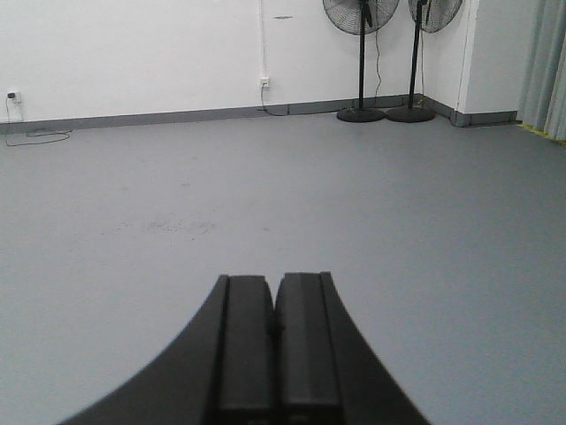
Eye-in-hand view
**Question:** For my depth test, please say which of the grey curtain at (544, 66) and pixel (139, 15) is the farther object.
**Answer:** pixel (139, 15)

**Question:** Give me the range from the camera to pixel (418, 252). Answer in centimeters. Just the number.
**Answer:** 173.1

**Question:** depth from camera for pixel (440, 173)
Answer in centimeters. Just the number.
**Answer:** 243.9

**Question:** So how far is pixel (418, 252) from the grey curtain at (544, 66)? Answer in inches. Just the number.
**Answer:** 76.8

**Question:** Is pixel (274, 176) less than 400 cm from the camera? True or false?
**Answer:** True.

